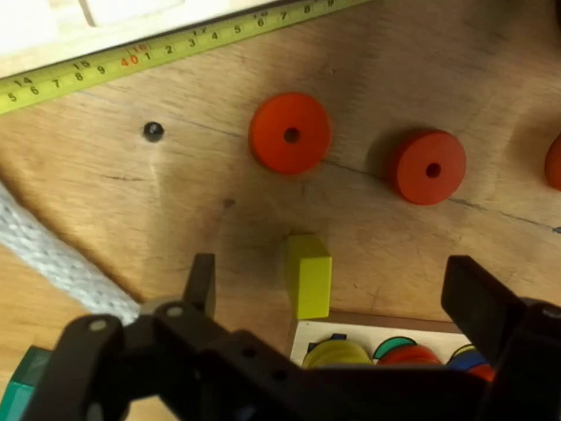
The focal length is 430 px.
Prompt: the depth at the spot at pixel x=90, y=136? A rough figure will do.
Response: 7in

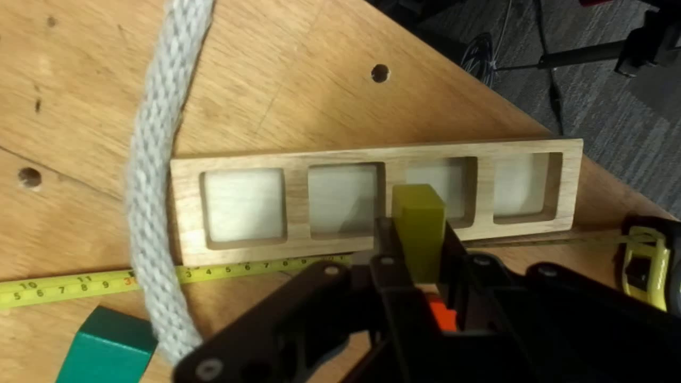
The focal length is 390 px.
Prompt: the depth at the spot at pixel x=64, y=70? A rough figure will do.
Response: 7in

